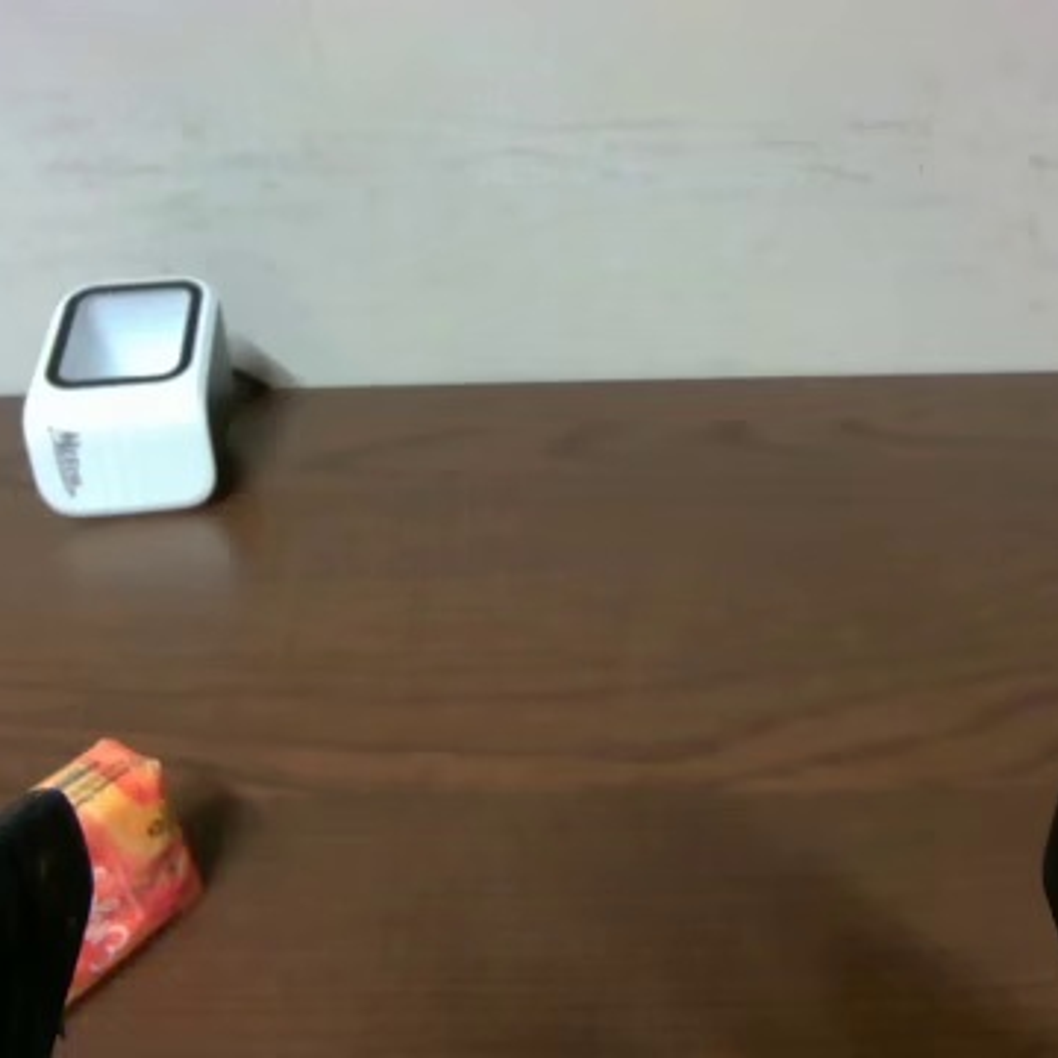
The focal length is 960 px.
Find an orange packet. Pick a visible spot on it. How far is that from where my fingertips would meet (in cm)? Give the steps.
Where the fingertips would meet: at (547, 874), depth: about 9.5 cm
Orange packet: at (110, 783), depth: about 25.4 cm
Ahead = object depth - fingertip depth = 25.4 - 9.5 = 15.9 cm
Right of the fingertips: about -11.8 cm
Down from the fingertips: about 3.5 cm
Straight-line distance = sqrt(ahead^2 + right^2 + down^2) = sqrt(15.9^2 + (-11.8)^2 + 3.5^2) = 20.1 cm
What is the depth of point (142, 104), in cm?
52.4
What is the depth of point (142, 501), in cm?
46.7
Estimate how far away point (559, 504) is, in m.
0.474
